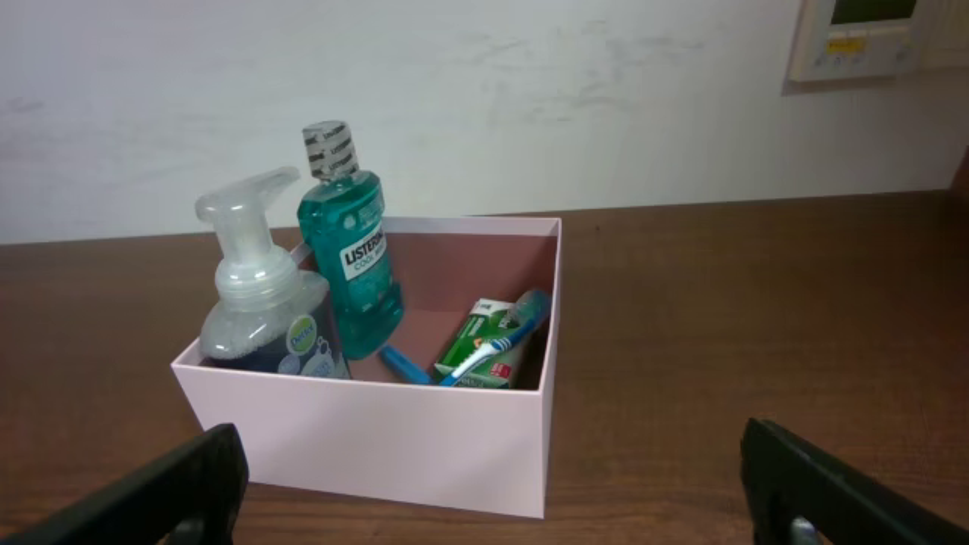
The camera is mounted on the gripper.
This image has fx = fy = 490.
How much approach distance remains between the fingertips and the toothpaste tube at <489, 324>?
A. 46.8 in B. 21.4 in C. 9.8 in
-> C
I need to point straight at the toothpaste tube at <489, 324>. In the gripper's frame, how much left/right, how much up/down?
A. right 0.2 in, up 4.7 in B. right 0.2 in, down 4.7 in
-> B
